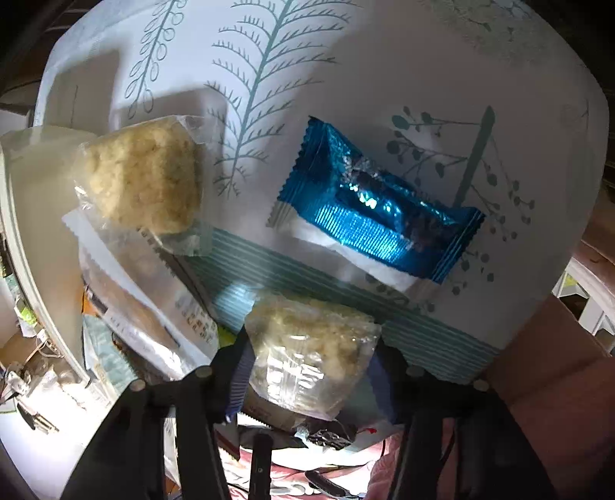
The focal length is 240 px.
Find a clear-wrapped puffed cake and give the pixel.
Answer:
[308,346]

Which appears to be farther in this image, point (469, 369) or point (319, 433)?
point (319, 433)

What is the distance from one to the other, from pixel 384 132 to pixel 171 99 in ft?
0.346

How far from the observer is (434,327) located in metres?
0.112

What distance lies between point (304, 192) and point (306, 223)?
0.015 m

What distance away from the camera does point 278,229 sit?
0.107 meters

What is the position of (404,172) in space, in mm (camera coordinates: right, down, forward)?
(38, -37, 82)

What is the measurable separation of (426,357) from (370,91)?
5.63 inches

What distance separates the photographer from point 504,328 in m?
0.101

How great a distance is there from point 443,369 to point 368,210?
0.118 metres

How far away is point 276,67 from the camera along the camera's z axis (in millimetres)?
71

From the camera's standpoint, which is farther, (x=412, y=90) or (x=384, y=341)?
(x=384, y=341)

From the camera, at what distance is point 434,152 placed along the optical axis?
75mm

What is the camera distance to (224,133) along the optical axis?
3.51 inches

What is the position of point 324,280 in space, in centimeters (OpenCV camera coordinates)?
(0.8, 0.8, 11.4)

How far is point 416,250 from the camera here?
0.297 feet

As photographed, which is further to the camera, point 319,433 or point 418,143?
point 319,433

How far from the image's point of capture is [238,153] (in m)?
0.093
